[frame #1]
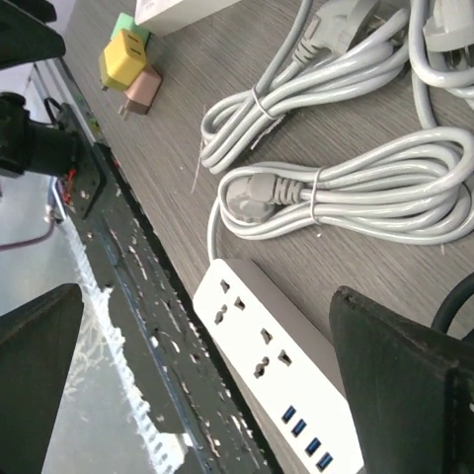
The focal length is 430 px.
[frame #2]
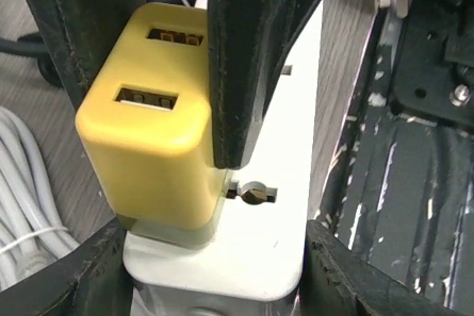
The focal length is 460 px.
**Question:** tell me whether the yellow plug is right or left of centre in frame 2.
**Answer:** left

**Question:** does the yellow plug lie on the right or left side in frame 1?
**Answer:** left

